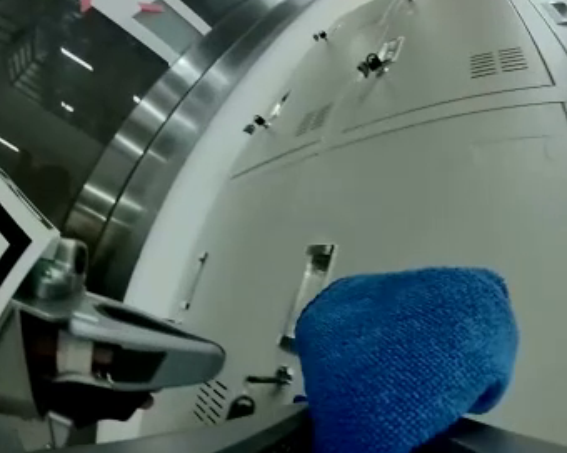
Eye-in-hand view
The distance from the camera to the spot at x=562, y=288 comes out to eight centimetres.
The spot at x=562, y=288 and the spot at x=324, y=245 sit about twenty centimetres from each other.
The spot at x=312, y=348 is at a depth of nine centimetres.
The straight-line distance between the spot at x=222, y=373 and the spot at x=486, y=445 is twenty-nine centimetres.
